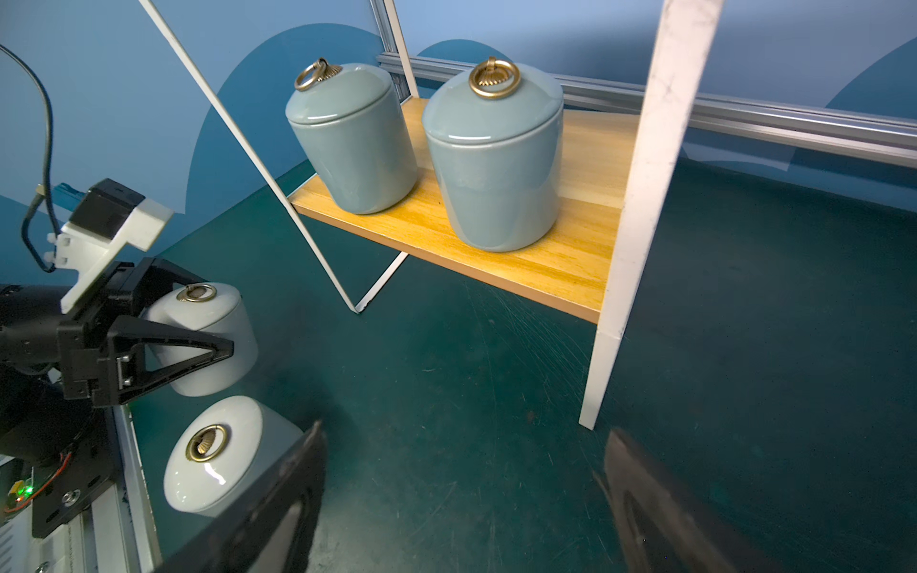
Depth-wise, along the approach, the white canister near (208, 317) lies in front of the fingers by 6.4in.
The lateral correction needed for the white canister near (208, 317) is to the left.
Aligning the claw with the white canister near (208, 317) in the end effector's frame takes 8.4in left and 2.7in down.
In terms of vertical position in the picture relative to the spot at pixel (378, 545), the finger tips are further up.
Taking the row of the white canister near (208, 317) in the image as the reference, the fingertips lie below it.
